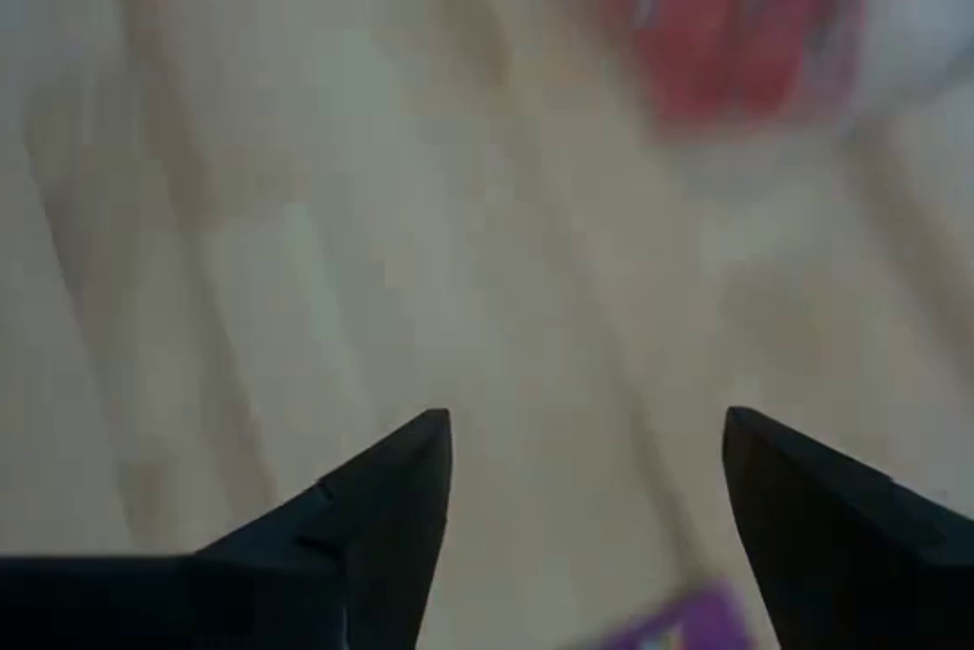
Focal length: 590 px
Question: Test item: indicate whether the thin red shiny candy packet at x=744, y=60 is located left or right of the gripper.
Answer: Measured against the claw, the thin red shiny candy packet at x=744, y=60 lies right.

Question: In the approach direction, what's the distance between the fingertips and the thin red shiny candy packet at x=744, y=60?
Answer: Along the gripper's pointing direction, the thin red shiny candy packet at x=744, y=60 lies ahead of the fingertips by 6.2 inches.

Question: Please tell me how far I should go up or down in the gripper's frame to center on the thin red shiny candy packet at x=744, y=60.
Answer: In the end effector's frame, the vertical correction needed to align with the thin red shiny candy packet at x=744, y=60 is 2.9 inches up.

